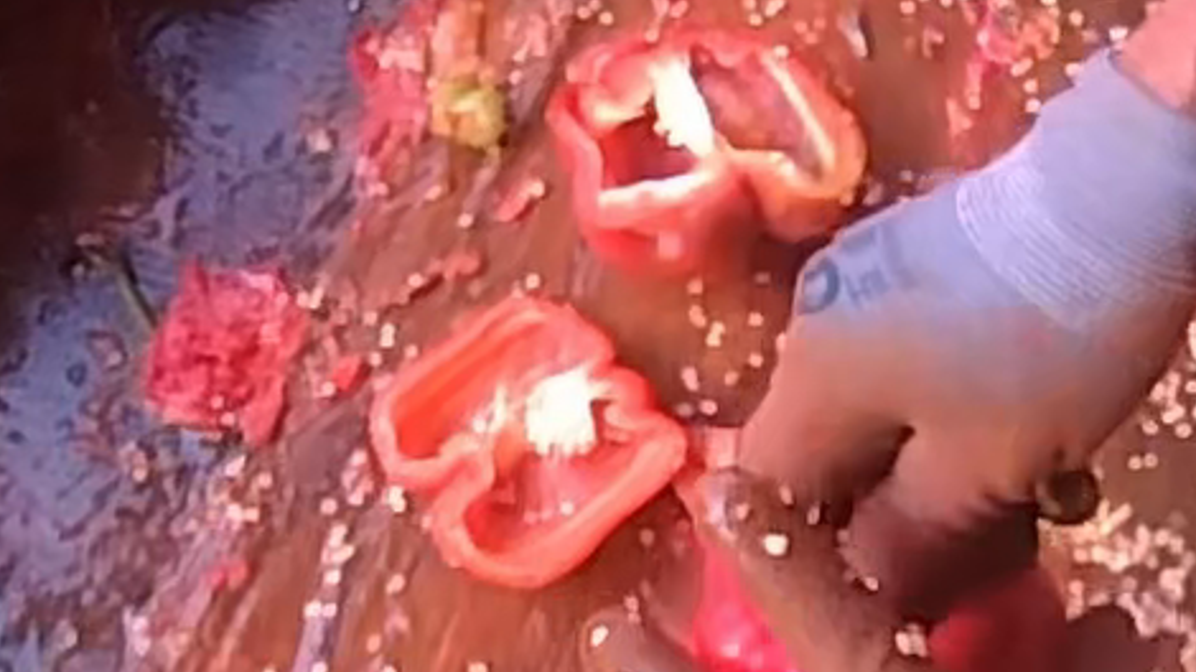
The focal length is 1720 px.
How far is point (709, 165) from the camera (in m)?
0.55
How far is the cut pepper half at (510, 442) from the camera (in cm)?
53.9
